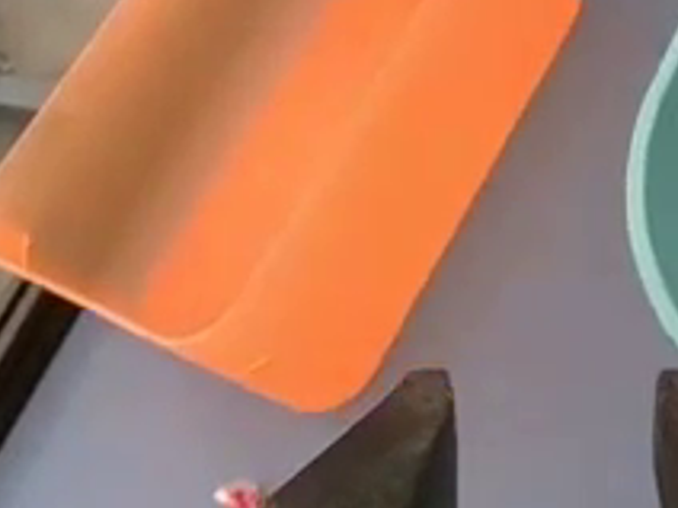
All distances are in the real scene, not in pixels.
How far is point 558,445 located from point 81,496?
0.162m

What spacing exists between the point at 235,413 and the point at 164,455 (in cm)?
2.7

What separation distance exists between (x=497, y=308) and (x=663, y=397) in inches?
7.45

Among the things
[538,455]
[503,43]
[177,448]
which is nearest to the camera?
[538,455]

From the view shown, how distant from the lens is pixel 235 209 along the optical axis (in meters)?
0.366

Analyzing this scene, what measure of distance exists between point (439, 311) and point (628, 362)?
0.203 feet

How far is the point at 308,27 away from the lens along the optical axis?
0.391 meters

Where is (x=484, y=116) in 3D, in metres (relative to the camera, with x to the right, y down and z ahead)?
(0.043, -0.040, 0.302)

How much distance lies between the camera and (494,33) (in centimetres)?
29.5

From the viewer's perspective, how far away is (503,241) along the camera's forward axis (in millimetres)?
303

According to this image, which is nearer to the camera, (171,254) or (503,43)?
(503,43)

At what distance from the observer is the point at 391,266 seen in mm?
289

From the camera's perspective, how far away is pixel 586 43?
32.7 centimetres

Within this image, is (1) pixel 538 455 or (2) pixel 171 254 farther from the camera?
(2) pixel 171 254

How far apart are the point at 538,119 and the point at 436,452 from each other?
0.811 ft

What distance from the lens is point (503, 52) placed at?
0.302m

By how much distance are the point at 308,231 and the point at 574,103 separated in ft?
0.355

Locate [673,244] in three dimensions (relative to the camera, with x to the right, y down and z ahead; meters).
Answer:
(0.047, -0.001, 0.140)

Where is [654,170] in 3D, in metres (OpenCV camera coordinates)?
(0.044, -0.012, 0.141)

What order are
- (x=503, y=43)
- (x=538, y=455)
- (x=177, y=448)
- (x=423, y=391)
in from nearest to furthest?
(x=423, y=391) → (x=538, y=455) → (x=503, y=43) → (x=177, y=448)

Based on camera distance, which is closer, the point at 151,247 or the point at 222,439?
the point at 222,439

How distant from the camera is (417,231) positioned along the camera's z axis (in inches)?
11.51

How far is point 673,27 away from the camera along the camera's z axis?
1.021 ft
